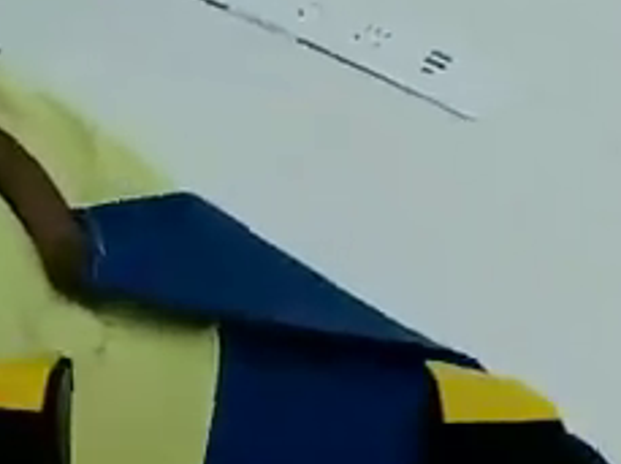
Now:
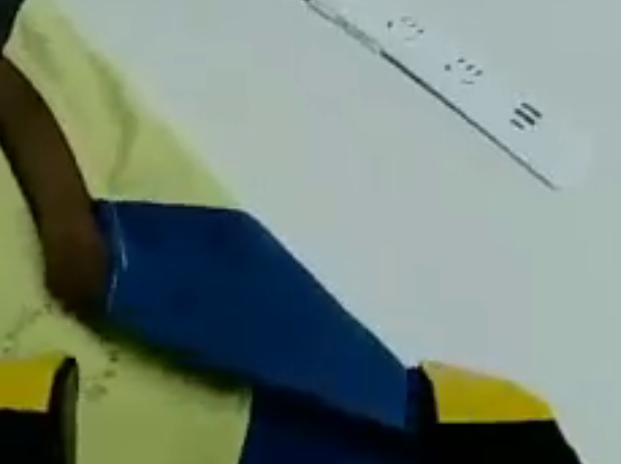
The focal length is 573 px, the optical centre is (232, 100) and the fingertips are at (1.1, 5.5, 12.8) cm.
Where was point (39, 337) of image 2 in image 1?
[49, 322]
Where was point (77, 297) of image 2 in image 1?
[70, 284]
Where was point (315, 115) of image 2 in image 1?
[244, 105]
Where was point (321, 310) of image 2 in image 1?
[262, 253]
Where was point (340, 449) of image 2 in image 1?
[306, 358]
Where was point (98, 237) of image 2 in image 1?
[81, 235]
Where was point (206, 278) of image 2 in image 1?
[169, 248]
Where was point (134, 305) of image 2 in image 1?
[114, 277]
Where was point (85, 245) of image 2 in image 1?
[72, 244]
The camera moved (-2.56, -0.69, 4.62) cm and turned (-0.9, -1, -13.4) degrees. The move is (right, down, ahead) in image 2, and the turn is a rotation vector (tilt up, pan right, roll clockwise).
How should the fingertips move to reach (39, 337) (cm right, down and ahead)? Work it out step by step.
Same point in image 1: (49, 322)
Lens distortion: large, but it has little effect on this depth
With the camera's turn undone = (49, 322) rotated by (0.9, 1, 13.4) degrees = (16, 264)
Disparity in y = 264 − 337 = -73 px
Pixels from centre = 264 − 100 = 164 px
Depth = (focal length × move down − pixels from centre × move ahead) ÷ disparity = (573 × (-0.69) − 164 × 4.62) ÷ (-73) = (-395.37 − 757.68) ÷ (-73) = -1153.05 ÷ (-73) = 15.8 cm
Right of the camera ≈ -5.9 cm
Down from the camera ≈ 7.3 cm
From the fingertips = (right, down, depth) − fingertips = (-5.9, 7.3, 15.8) − (1.1, 5.5, 12.8) = (-7.0, 1.8, 3.0) cm
Between the fingers? no
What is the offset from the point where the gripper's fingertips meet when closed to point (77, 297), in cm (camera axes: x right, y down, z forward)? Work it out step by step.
Same point in image 1: (70, 284)
Lens distortion: large, but it has little effect on this depth
With the camera's turn undone = (70, 284) rotated by (0.9, 1, 13.4) degrees = (45, 232)
Disparity in y = 232 − 297 = -65 px
Pixels from centre = 232 − 100 = 132 px
Depth = (focal length × move down − pixels from centre × move ahead) ÷ disparity = (573 × (-0.69) − 132 × 4.62) ÷ (-65) = (-395.37 − 609.84) ÷ (-65) = -1005.21 ÷ (-65) = 15.5 cm
Right of the camera ≈ -4.5 cm
Down from the camera ≈ 5.7 cm
From the fingertips = (right, down, depth) − fingertips = (-4.5, 5.7, 15.5) − (1.1, 5.5, 12.8) = (-5.6, 0.2, 2.7) cm
Between the fingers? no
